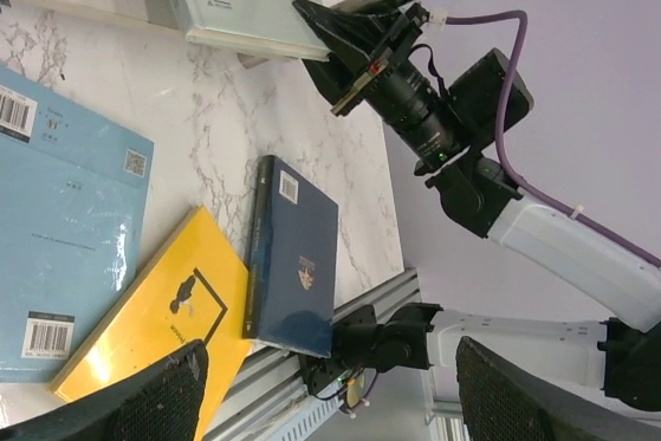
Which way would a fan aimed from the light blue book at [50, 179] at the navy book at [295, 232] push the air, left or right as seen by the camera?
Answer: right
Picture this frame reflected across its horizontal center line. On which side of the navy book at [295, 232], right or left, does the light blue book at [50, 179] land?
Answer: left
